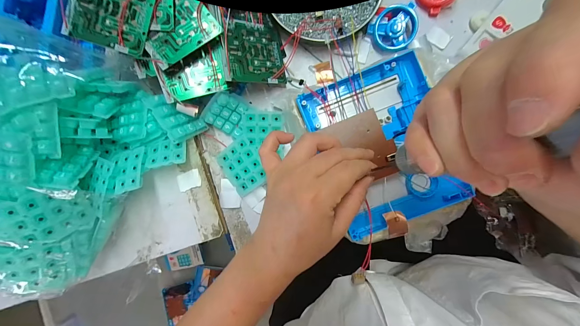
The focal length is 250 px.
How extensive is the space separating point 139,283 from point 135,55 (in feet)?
3.14

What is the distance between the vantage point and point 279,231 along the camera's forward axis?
0.20m

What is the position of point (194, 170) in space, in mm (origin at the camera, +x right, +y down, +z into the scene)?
(-115, 9, 300)

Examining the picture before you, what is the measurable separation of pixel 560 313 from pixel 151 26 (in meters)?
0.43

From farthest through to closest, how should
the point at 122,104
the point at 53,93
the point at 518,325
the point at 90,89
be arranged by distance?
the point at 122,104 > the point at 90,89 > the point at 53,93 > the point at 518,325

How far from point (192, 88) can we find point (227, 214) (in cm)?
15.3

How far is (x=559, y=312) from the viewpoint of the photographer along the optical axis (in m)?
0.19

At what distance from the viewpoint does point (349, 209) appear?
0.22 meters

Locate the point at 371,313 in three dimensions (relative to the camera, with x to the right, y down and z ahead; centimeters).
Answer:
(7.5, 13.9, 22.9)

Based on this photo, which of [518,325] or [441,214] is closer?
[518,325]

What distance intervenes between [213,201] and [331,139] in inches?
6.37

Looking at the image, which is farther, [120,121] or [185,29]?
[120,121]

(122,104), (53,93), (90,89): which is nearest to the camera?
(53,93)

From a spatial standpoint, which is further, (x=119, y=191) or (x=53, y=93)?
(x=119, y=191)

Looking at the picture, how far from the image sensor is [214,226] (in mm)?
296

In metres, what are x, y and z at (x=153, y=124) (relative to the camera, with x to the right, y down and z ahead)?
(-0.155, -0.043, 0.282)

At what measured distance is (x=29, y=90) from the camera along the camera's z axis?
215 millimetres

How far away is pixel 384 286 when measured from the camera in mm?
243

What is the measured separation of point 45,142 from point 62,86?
5.3 cm

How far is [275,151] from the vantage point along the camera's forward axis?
236 millimetres

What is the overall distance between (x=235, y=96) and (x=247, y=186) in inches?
4.24

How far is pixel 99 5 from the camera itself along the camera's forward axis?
238 mm

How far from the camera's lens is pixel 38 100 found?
8.58 inches
